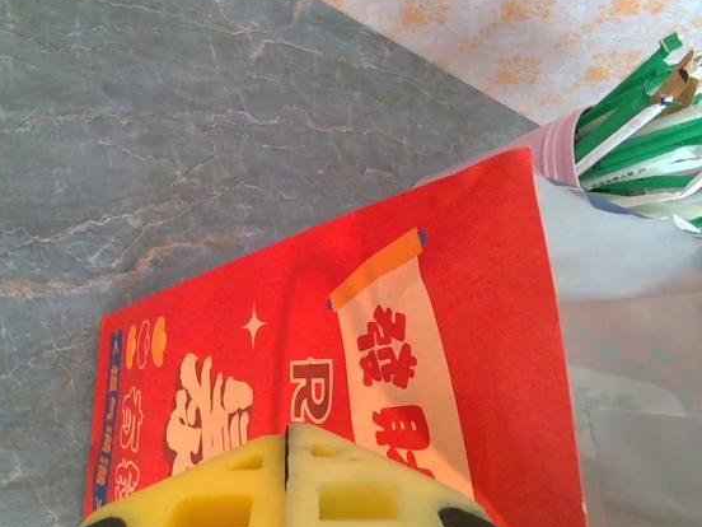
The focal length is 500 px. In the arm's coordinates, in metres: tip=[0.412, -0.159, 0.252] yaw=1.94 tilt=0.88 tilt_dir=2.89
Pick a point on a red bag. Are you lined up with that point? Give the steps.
Red bag: pixel (398, 327)
Where the gripper would land if it went straight down: (66, 410)
Gap right in the image ≈ 0.019 m
Gap up in the image ≈ 0.024 m
Image right, in the arm's axes = (cos(yaw), sin(yaw)) = (cos(1.94), sin(1.94)) = (-0.361, 0.933)
Image up, in the arm's axes = (-sin(yaw), cos(yaw)) = (-0.933, -0.361)
Move = gap right × image right + gap up × image up = 0.019 × (-0.361, 0.933) + 0.024 × (-0.933, -0.361) = (-0.029, 0.009) m
New position = tip + move = (0.412, -0.159) + (-0.029, 0.009) = (0.383, -0.150) m
Length of the move = √((-0.029)² + 0.009²) = 0.030 m
Lined up (within 0.02 m)? 0.030 ≥ 0.02, so no
